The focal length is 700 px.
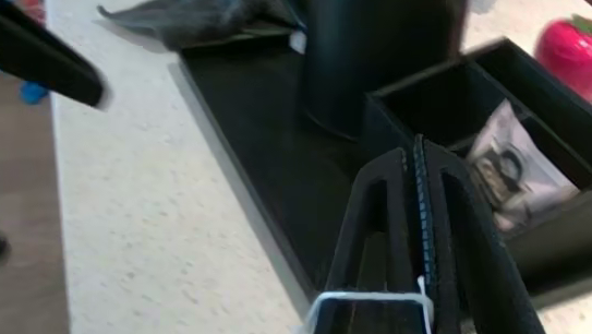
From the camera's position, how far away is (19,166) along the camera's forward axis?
183.8 centimetres

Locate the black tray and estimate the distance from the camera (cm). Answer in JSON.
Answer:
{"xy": [266, 128], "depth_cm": 57.1}

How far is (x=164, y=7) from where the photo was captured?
2.309 feet

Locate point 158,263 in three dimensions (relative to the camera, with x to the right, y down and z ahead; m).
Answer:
(-0.087, 0.062, 0.456)

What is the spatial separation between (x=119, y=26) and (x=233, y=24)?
0.108m

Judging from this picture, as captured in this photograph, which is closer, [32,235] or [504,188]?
[504,188]

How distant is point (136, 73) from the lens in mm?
626

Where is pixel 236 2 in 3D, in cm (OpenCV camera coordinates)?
(-5.6, -15.5, 68.7)

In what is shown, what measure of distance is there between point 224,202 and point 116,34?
254 millimetres

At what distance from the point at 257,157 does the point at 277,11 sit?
0.214 m

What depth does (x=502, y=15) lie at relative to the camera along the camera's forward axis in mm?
777

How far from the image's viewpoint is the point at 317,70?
557 millimetres

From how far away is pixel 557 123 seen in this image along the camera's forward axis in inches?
19.10

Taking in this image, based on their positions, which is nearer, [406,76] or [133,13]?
[406,76]

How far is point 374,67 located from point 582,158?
0.171m

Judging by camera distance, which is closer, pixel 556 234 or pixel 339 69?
pixel 556 234

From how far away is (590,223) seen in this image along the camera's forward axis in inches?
16.72

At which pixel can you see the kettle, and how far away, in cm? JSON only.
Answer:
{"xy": [390, 3], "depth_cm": 50.0}

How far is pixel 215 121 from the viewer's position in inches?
21.81
